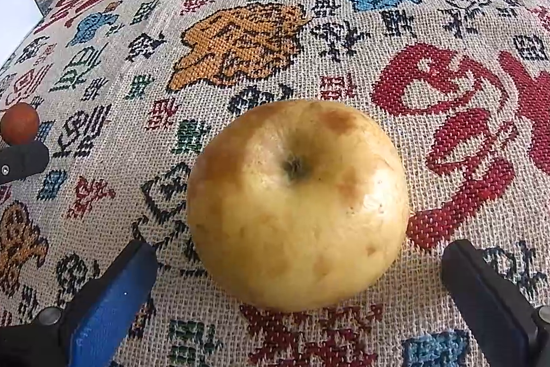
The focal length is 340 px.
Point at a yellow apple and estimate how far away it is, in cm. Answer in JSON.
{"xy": [297, 204], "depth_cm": 8.2}
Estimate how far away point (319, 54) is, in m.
0.188
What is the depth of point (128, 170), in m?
0.153
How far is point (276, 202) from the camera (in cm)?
8.2
